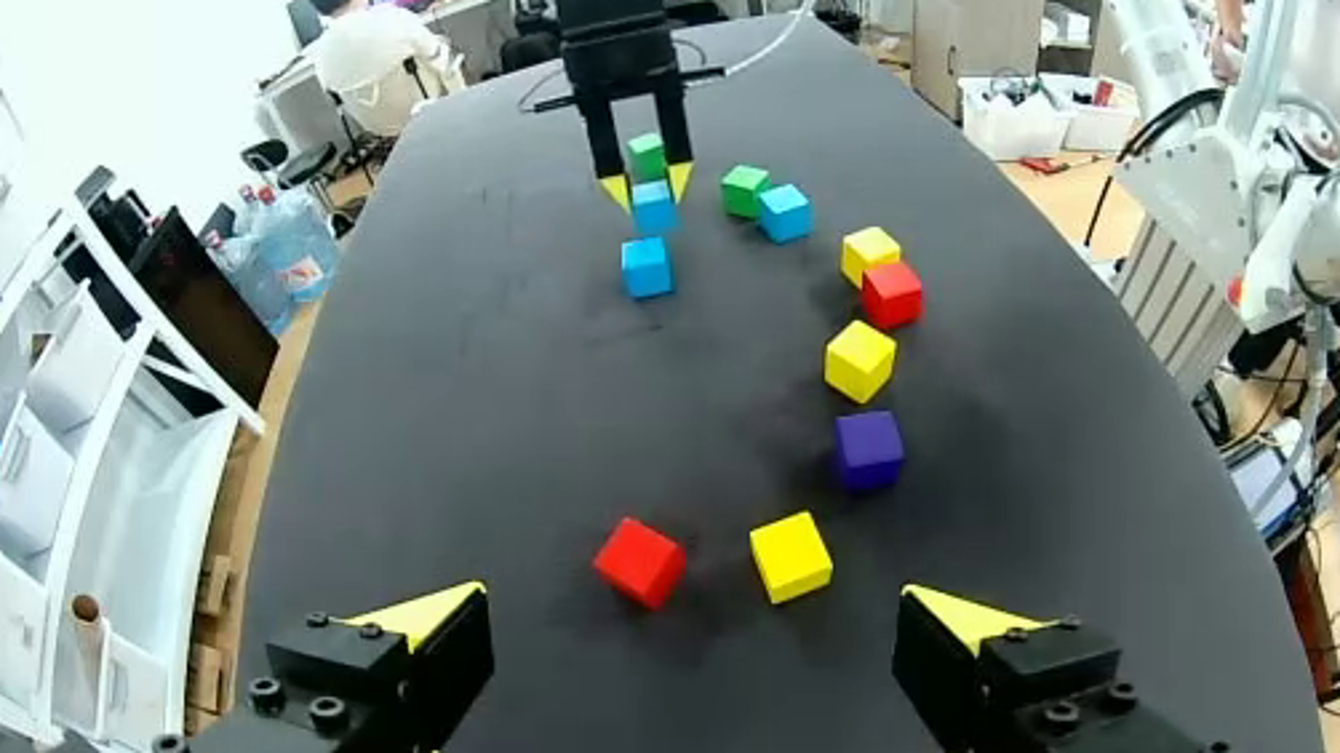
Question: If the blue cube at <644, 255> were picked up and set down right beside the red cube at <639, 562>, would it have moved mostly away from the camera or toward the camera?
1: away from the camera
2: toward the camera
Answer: 2: toward the camera

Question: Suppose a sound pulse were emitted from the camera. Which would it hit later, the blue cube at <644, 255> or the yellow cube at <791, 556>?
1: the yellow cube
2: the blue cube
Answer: 2: the blue cube

